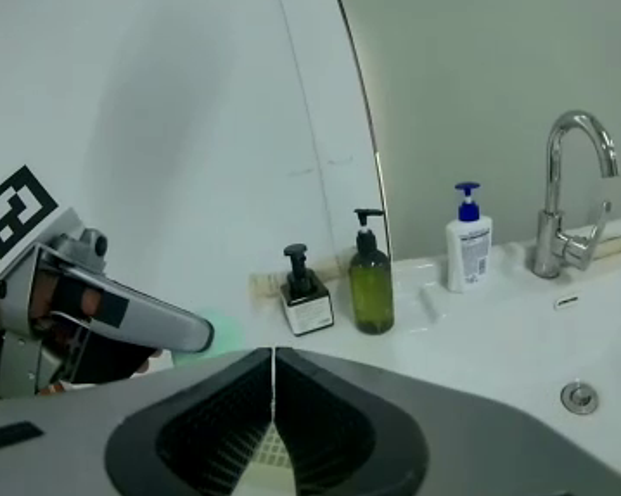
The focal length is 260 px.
Prompt: Tell me the distance from the viewpoint to point (x=402, y=33). Report lengths in meters.
Response: About 0.393 meters

Prompt: I'd like the distance from the camera to point (x=376, y=89). Report lengths in meters.
Response: About 0.427 meters

Prompt: What is the true 3D distance from point (x=301, y=73) to point (x=376, y=89)? Report lengths in meters.
Response: About 0.141 meters

Prompt: Between point (x=301, y=73) and point (x=429, y=201), which is at greater depth?
Response: Point (x=429, y=201)

Prompt: Find the distance between point (x=348, y=315) and the camera. Report lengths in meters.
Response: About 0.429 meters

